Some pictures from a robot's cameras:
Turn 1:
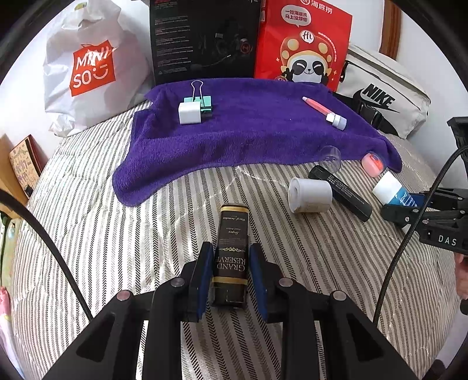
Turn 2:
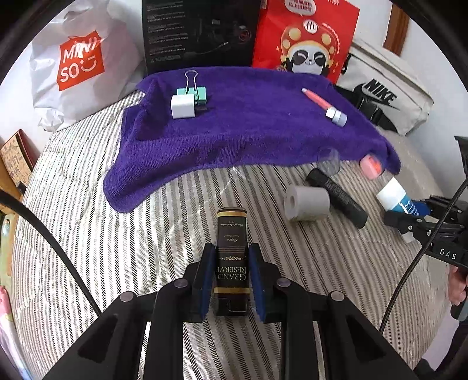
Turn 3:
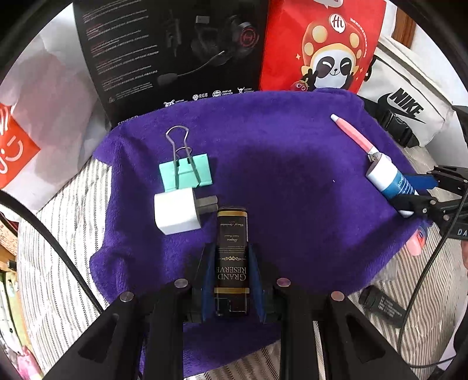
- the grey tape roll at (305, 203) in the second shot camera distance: 129 millimetres
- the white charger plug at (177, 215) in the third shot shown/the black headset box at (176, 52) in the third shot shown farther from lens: the black headset box
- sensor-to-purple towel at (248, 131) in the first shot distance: 156 millimetres
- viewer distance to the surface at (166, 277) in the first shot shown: 113 millimetres
